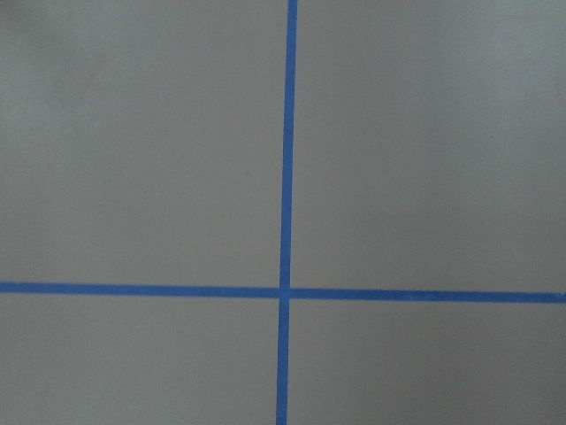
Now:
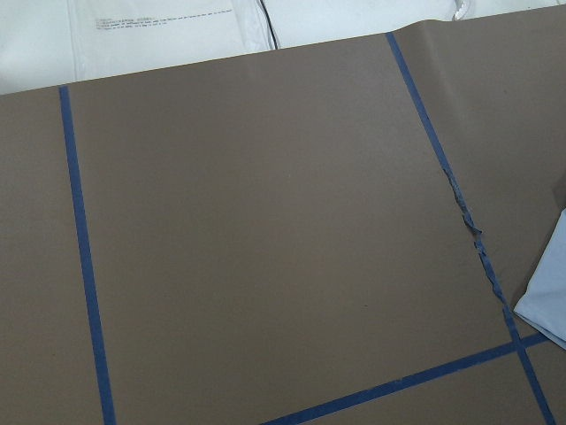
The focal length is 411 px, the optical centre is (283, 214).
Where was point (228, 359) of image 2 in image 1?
[400, 221]
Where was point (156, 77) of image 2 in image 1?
out of view
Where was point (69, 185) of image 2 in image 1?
[283, 17]
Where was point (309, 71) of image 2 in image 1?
out of view
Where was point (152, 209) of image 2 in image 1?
[357, 60]
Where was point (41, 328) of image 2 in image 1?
[237, 144]
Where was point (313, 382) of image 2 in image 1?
[476, 266]
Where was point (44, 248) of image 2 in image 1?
[251, 72]
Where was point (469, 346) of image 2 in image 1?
out of view
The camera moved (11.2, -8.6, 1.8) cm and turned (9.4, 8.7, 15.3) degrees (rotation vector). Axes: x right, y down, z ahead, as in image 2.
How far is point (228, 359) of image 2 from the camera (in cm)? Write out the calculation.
In image 1: (400, 221)
Lens distortion: small
With the camera's turn undone = (400, 221) rotated by (-9.4, -8.7, -15.3) degrees = (343, 265)
Disparity in x = 343 − 228 = 115 px
Pixels from centre = 343 − 283 = 60 px
Depth = (focal length × move right − pixels from centre × move ahead) ÷ disparity = (411 × 11.2 − 60 × 1.8) ÷ 115 = (4603.2 − 108) ÷ 115 = 4495.2 ÷ 115 = 39.1 cm
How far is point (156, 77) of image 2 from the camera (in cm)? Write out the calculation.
In image 1: out of view, so can't triangulate
Depth ≈ 47.5 cm
